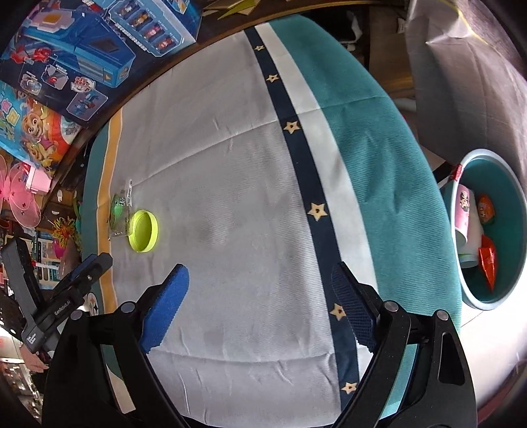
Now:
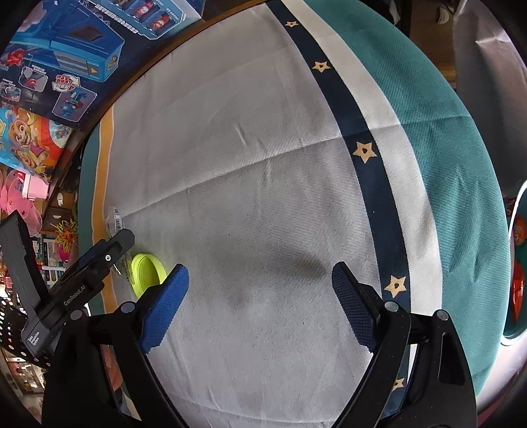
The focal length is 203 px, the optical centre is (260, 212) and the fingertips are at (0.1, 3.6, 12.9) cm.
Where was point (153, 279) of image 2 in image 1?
[147, 229]
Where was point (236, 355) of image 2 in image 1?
[202, 284]
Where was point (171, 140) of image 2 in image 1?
[168, 132]
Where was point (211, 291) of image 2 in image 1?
[187, 230]
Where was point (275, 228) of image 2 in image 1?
[232, 179]
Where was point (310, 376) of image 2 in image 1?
[261, 298]
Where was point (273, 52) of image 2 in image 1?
[243, 70]
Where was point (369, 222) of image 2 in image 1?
[294, 169]
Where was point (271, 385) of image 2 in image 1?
[230, 313]
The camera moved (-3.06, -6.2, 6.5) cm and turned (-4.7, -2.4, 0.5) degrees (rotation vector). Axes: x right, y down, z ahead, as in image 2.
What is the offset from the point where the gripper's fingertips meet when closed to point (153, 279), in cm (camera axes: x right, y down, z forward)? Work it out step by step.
In image 1: (147, 229)
Lens distortion: too large to triangulate
Depth by eye: about 17.9 cm
Right of the camera: about -11.0 cm
Down from the camera: about 6.9 cm
From the fingertips = (right, down, depth) - fingertips = (-11.0, 6.9, 17.9) - (0.1, 3.6, 12.9) = (-11.1, 3.3, 5.0) cm
Between the fingers? no
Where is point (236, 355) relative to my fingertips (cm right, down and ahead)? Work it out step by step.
In image 1: (202, 284)
Lens distortion: too large to triangulate
Depth by eye: about 13.9 cm
Right of the camera: about -2.1 cm
Down from the camera: about 12.1 cm
From the fingertips = (right, down, depth) - fingertips = (-2.1, 12.1, 13.9) - (0.1, 3.6, 12.9) = (-2.2, 8.5, 1.0) cm
Between the fingers? no
